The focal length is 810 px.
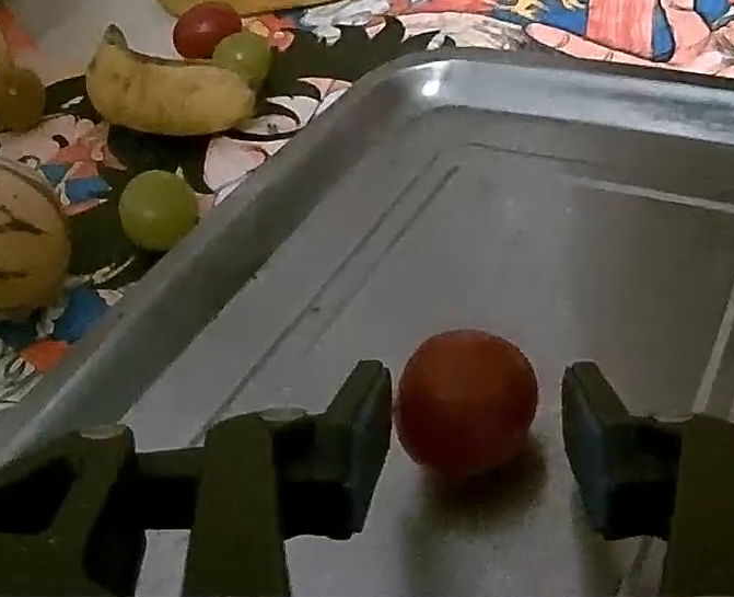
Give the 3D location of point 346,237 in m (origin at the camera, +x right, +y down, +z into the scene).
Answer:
(-0.007, -0.019, 0.256)

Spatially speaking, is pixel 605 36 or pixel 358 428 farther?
pixel 605 36

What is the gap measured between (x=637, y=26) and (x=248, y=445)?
272 mm

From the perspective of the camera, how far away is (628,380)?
19.4cm

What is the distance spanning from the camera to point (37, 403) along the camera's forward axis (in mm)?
209

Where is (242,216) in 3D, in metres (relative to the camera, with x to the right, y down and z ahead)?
(-0.040, -0.025, 0.256)

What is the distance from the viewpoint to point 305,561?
17.9 centimetres

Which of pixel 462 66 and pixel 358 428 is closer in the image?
pixel 358 428

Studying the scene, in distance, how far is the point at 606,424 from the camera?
0.109 m

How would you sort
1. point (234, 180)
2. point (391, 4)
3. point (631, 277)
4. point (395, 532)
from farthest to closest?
point (391, 4)
point (234, 180)
point (631, 277)
point (395, 532)

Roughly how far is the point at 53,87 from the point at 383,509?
0.296 meters

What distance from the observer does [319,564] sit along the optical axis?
0.583 feet

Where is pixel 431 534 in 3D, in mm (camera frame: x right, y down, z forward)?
(13, 53, 178)

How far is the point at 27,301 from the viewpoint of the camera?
0.787 feet

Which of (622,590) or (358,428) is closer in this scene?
(358,428)

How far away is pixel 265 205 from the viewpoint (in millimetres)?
262

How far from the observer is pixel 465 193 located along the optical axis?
0.259 metres

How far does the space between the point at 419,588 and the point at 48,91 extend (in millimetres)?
316

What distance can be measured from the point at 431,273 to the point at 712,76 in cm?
12.0

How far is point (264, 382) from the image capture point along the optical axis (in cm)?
22.0

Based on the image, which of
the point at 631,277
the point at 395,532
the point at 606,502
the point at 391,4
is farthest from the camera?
the point at 391,4

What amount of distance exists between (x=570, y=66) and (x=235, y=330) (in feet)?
0.490

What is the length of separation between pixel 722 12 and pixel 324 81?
16.7 cm
